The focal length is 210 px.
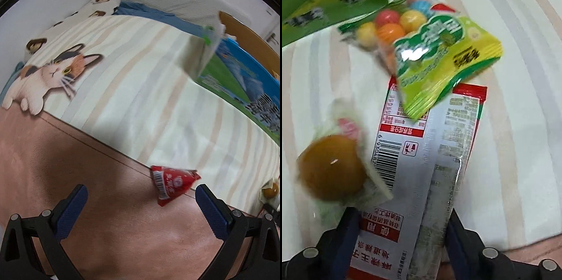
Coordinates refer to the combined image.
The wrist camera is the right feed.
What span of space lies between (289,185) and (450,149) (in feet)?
0.351

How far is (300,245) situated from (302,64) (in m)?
0.134

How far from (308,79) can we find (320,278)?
132mm

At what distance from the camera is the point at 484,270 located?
0.067m

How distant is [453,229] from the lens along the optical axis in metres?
0.093

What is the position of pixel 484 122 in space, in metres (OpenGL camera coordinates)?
(0.038, 0.011, -0.121)

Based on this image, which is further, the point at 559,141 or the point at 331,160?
the point at 559,141

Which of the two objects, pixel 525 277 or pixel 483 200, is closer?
pixel 525 277

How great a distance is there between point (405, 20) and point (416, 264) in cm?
15.1

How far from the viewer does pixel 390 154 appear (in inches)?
4.48

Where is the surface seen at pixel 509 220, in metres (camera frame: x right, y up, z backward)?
(0.052, -0.046, -0.109)

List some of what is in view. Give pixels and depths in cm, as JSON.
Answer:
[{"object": "long red-and-silver packet", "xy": [421, 166], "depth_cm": 10.9}, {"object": "green candy bag", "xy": [434, 43], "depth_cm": 12.1}]

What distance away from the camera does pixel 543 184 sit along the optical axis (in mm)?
112

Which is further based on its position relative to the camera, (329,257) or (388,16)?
(388,16)

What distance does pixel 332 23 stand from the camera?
0.145 meters

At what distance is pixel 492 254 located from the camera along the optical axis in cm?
7.1

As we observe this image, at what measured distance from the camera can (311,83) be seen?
0.133 metres

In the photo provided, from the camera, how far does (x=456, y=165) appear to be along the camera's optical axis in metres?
0.106
